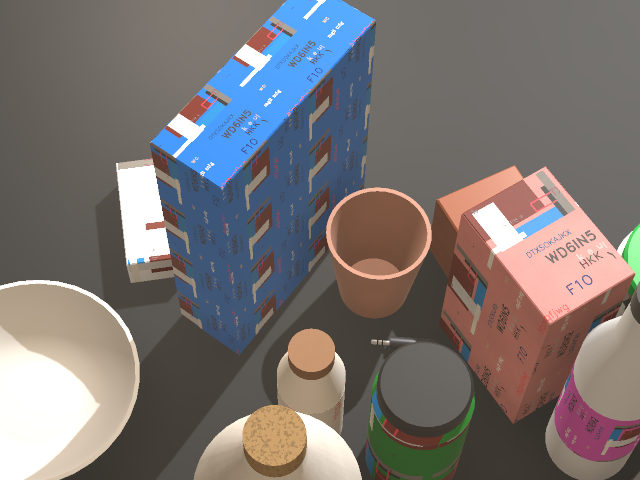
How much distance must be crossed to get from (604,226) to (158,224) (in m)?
0.343

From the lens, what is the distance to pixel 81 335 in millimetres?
970

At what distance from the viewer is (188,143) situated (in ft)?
2.594

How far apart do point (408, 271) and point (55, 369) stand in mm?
267

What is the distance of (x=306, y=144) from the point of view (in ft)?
2.802

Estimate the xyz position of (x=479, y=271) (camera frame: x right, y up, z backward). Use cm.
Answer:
(10.4, -2.1, -87.1)

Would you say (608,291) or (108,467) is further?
(108,467)

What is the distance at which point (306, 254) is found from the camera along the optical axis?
983mm

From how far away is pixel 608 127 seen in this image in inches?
42.56

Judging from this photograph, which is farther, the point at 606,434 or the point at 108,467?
the point at 108,467

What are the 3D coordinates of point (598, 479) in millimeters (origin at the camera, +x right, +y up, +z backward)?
(194, -167, -933)

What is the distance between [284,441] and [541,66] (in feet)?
1.905

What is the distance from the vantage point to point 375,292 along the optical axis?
3.091ft

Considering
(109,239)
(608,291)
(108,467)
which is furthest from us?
(109,239)

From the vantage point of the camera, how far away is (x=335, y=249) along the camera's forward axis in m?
0.960

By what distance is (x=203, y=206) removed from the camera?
2.663 ft

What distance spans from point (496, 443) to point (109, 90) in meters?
0.425
